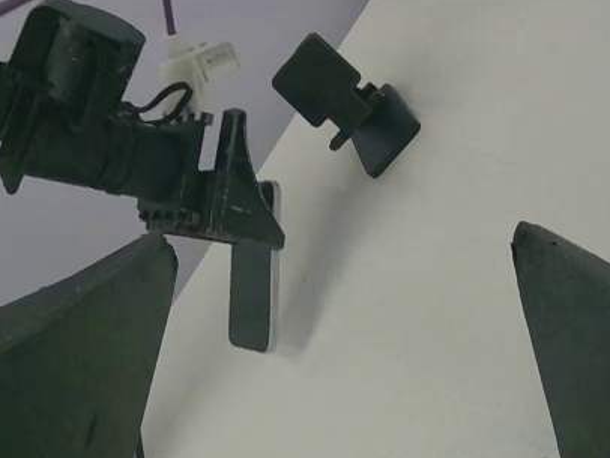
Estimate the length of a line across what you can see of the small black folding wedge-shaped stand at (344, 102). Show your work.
Real size ~ 13.7 cm
Edges: (291, 57), (401, 151)
Size in the image = sqrt((401 - 291)**2 + (151 - 57)**2) = 145 px
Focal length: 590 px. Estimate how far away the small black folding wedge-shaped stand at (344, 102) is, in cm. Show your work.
Distance from the camera = focal length * real size / size in the image = 590 * 13.7 / 145 = 55.7 cm
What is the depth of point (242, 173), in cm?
45.7
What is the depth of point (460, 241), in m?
0.42
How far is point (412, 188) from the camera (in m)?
0.51
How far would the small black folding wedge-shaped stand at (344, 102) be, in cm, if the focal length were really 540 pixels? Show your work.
Distance from the camera = focal length * real size / size in the image = 540 * 13.7 / 145 = 51.0 cm
